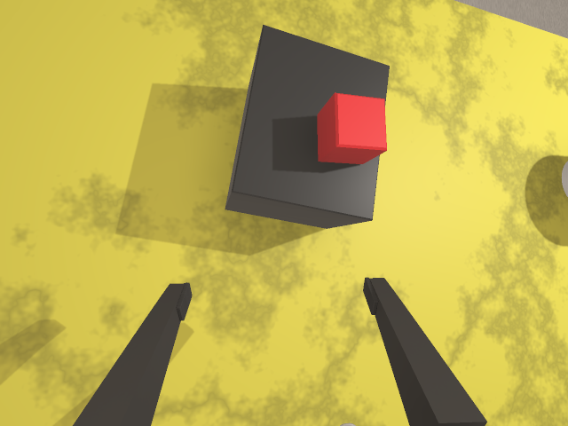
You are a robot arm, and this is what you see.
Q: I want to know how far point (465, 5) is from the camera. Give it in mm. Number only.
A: 319
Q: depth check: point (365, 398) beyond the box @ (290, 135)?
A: Yes.
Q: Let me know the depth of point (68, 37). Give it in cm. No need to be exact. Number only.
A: 22
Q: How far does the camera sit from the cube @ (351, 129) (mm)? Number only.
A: 152
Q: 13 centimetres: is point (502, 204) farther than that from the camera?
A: Yes.
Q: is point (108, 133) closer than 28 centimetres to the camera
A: Yes.
